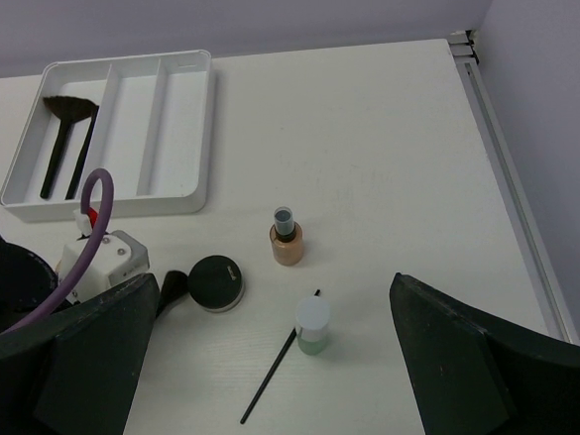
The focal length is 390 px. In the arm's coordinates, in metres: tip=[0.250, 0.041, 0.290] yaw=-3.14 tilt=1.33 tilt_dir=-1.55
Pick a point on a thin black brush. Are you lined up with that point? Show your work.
Thin black brush: at (276, 365)
Going straight down, the gripper lands at: (297, 374)
Offset right in the picture ≈ -0.022 m
Offset up in the picture ≈ 0.010 m
Picture right, in the arm's axes = (cos(yaw), sin(yaw)) = (cos(-3.14), sin(-3.14)) = (-1.000, -0.002)
Picture up, in the arm's axes = (-sin(yaw), cos(yaw)) = (0.002, -1.000)
Move = offset right × picture right + offset up × picture up = -0.022 × (-1.000, -0.002) + 0.010 × (0.002, -1.000) = (0.022, -0.010) m
Target = tip + move = (0.250, 0.041) + (0.022, -0.010) = (0.272, 0.031) m
Length of the move = √(0.022² + (-0.010)²) = 0.024 m
Lined up (within 0.02 m)? 0.024 ≥ 0.02, so no
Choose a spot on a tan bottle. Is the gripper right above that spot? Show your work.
Tan bottle: at (287, 243)
Going straight down, the gripper lands at: (297, 374)
Offset right in the picture ≈ -0.006 m
Offset up in the picture ≈ 0.129 m
Picture right, in the arm's axes = (cos(yaw), sin(yaw)) = (cos(-3.14), sin(-3.14)) = (-1.000, -0.002)
Picture up, in the arm's axes = (-sin(yaw), cos(yaw)) = (0.002, -1.000)
Move = offset right × picture right + offset up × picture up = -0.006 × (-1.000, -0.002) + 0.129 × (0.002, -1.000) = (0.006, -0.129) m
Target = tip + move = (0.250, 0.041) + (0.006, -0.129) = (0.256, -0.088) m
Length of the move = √(0.006² + (-0.129)²) = 0.129 m
Lined up (within 0.02 m)? 0.129 ≥ 0.02, so no
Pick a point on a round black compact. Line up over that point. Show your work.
Round black compact: at (215, 281)
Going straight down, the gripper lands at: (297, 374)
Offset right in the picture ≈ -0.089 m
Offset up in the picture ≈ 0.097 m
Picture right, in the arm's axes = (cos(yaw), sin(yaw)) = (cos(-3.14), sin(-3.14)) = (-1.000, -0.002)
Picture up, in the arm's axes = (-sin(yaw), cos(yaw)) = (0.002, -1.000)
Move = offset right × picture right + offset up × picture up = -0.089 × (-1.000, -0.002) + 0.097 × (0.002, -1.000) = (0.089, -0.097) m
Target = tip + move = (0.250, 0.041) + (0.089, -0.097) = (0.339, -0.056) m
Length of the move = √(0.089² + (-0.097)²) = 0.132 m
Lined up before the move (within 0.02 m)? 0.132 ≥ 0.02, so no
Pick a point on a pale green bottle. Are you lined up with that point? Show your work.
Pale green bottle: at (312, 326)
Going straight down, the gripper lands at: (297, 374)
Offset right in the picture ≈ 0.017 m
Offset up in the picture ≈ 0.025 m
Picture right, in the arm's axes = (cos(yaw), sin(yaw)) = (cos(-3.14), sin(-3.14)) = (-1.000, -0.002)
Picture up, in the arm's axes = (-sin(yaw), cos(yaw)) = (0.002, -1.000)
Move = offset right × picture right + offset up × picture up = 0.017 × (-1.000, -0.002) + 0.025 × (0.002, -1.000) = (-0.017, -0.025) m
Target = tip + move = (0.250, 0.041) + (-0.017, -0.025) = (0.233, 0.016) m
Length of the move = √((-0.017)² + (-0.025)²) = 0.030 m
Lined up (within 0.02 m)? 0.030 ≥ 0.02, so no
